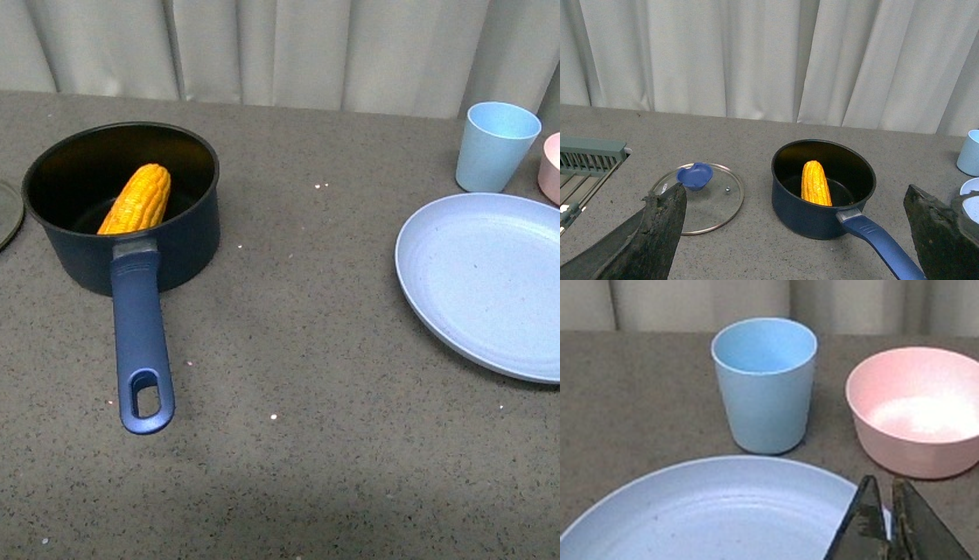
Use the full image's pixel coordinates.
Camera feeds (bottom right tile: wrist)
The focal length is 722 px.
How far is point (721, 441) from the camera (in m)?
0.56
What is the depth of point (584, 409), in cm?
59.7
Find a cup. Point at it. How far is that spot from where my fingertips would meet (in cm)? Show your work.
Where the fingertips would meet: at (863, 494), depth ≈ 10.0 cm
Cup: at (766, 384), depth ≈ 49.5 cm
Ahead = object depth - fingertip depth = 49.5 - 10.0 = 39.5 cm
Right of the fingertips ≈ -3.5 cm
Down from the fingertips ≈ 1.3 cm
Distance = √(ahead² + right² + down²) = √(39.5² + (-3.5)² + 1.3²) = 39.7 cm
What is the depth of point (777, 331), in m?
0.56
